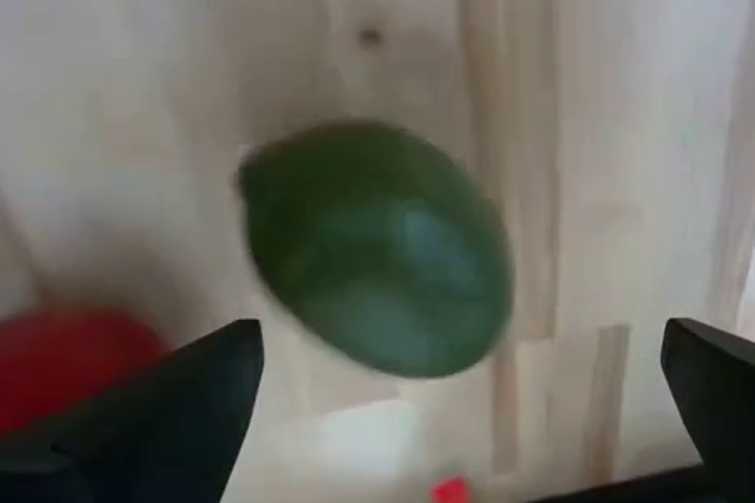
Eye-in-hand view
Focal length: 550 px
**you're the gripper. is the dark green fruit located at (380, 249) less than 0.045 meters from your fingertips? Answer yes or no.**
Yes.

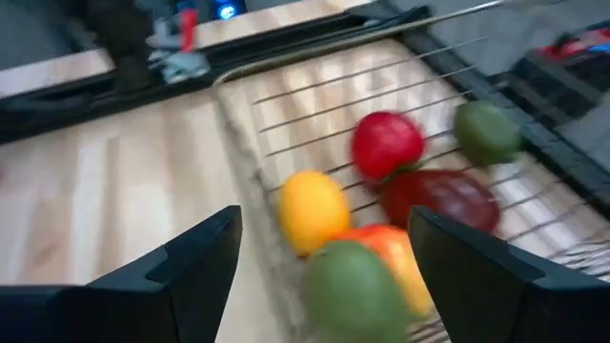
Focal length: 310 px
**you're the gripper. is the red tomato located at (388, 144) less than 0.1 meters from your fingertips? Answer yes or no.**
No.

